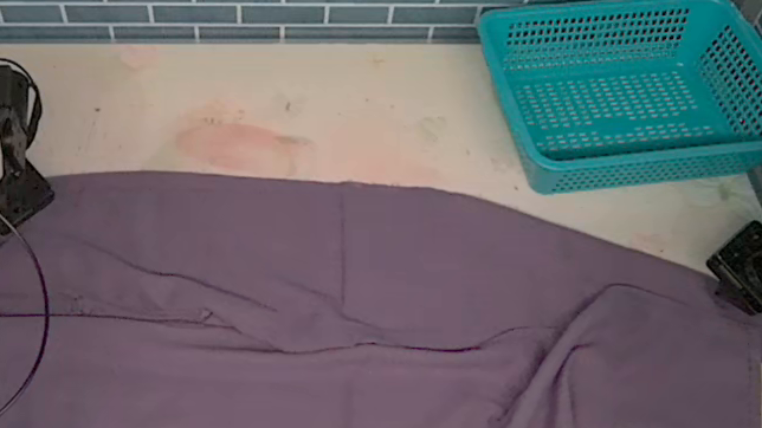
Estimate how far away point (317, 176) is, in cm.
109.8
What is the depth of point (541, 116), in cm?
116.1
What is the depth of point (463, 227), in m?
1.047
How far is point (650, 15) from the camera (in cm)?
116.1
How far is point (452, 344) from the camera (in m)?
0.932
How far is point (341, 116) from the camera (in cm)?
115.5
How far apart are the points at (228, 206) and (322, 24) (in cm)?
33.3
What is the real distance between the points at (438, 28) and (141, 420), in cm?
68.7
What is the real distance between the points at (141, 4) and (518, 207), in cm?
57.7
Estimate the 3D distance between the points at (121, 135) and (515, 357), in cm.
55.0
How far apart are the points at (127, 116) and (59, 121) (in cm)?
8.7
